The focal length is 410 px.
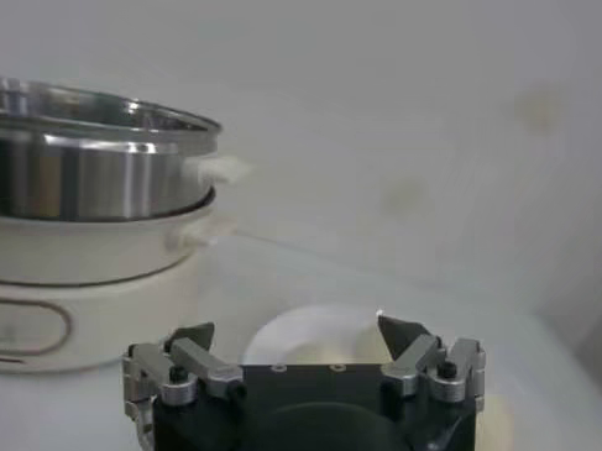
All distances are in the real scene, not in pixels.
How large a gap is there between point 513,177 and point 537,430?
1.211 ft

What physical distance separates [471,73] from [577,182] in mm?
233

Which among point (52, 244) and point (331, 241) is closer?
point (52, 244)

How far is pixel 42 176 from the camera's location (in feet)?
0.858

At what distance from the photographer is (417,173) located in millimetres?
679

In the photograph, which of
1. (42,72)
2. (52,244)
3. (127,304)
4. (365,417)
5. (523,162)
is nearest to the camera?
(365,417)

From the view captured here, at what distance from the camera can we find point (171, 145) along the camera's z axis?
12.38 inches

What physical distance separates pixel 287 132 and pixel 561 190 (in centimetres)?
44.5

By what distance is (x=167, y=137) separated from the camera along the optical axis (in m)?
0.310

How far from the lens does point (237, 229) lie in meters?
0.750

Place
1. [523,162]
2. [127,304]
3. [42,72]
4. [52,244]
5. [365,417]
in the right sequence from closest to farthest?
[365,417] < [52,244] < [127,304] < [523,162] < [42,72]

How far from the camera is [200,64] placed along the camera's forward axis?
0.711 meters

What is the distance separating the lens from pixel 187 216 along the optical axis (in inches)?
13.83

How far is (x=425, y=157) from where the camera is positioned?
67.2 centimetres

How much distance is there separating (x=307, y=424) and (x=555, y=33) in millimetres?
692

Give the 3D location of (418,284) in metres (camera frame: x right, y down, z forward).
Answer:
(0.202, 0.103, 0.716)

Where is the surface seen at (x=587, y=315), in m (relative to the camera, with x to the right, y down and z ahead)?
(0.467, 0.147, 0.680)

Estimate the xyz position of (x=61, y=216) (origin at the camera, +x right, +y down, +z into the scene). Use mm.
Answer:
(-168, -6, 275)

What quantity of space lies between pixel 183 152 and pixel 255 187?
0.401 metres

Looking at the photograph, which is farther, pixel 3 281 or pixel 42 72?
pixel 42 72

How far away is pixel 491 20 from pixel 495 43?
3.4cm

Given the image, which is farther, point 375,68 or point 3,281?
point 375,68

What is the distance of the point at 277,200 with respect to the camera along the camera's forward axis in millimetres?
726
